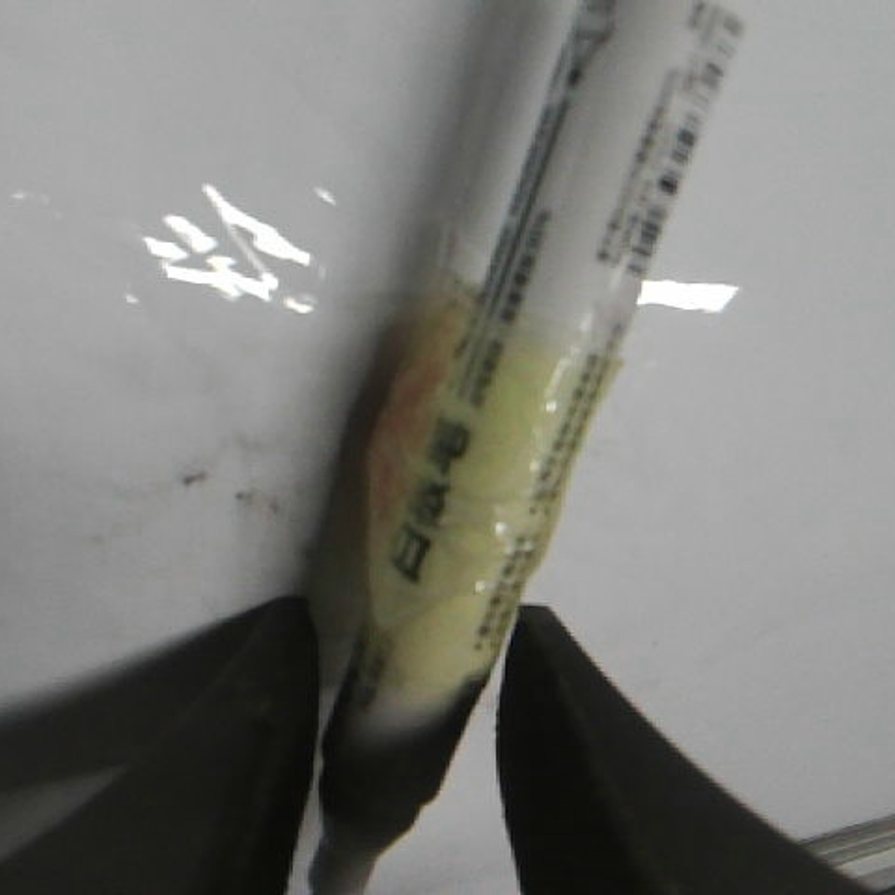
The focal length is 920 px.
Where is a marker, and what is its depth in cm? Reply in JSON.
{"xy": [508, 368], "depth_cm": 8.7}
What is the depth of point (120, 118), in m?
0.082
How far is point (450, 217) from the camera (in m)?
0.098
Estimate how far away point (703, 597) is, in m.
0.140
